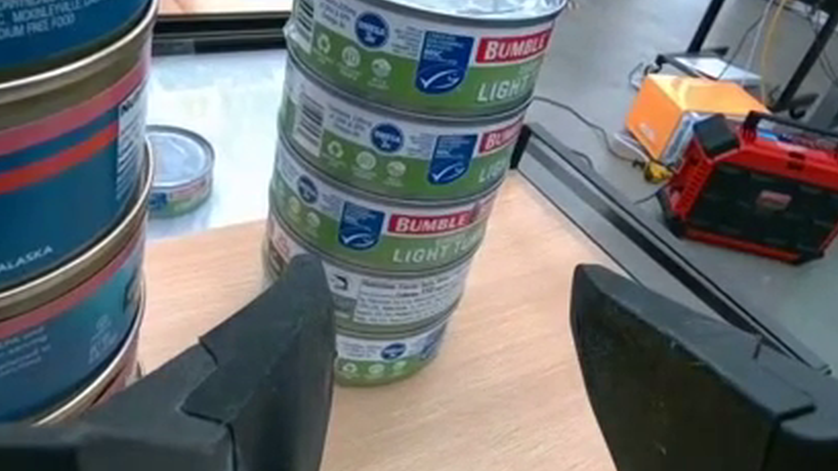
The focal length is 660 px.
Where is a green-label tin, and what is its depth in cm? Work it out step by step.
Location: (384, 234)
Endpoints: (271, 193), (479, 241)
Size in pixels = sqrt((479 - 271)**2 + (241 - 193)**2) = 213 px
Real size ~ 7.7 cm
Depth = focal length * real size / size in pixels = 660 * 7.7 / 213 = 23.9 cm
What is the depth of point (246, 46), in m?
0.825
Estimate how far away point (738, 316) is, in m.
0.317
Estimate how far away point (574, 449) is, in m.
0.260
